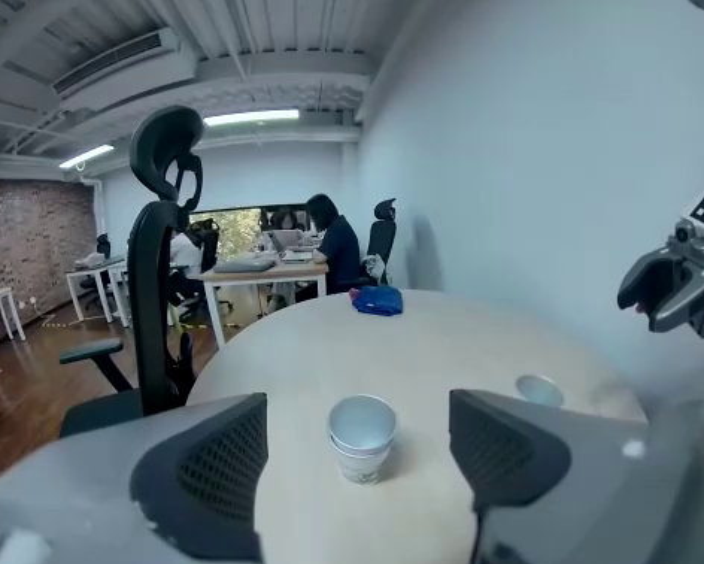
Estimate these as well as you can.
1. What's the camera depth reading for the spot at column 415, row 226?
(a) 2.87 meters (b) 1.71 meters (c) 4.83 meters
b
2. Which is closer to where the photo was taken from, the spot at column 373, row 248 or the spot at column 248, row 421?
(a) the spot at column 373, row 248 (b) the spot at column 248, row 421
b
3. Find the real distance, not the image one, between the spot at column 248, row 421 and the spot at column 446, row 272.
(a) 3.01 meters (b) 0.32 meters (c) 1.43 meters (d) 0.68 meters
c
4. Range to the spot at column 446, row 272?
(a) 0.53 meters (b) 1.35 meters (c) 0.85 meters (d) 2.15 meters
b
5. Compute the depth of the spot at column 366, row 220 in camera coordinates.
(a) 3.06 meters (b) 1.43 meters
a
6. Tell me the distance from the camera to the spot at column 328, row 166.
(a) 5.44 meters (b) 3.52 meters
b
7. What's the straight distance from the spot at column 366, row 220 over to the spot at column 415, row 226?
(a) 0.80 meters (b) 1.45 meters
b
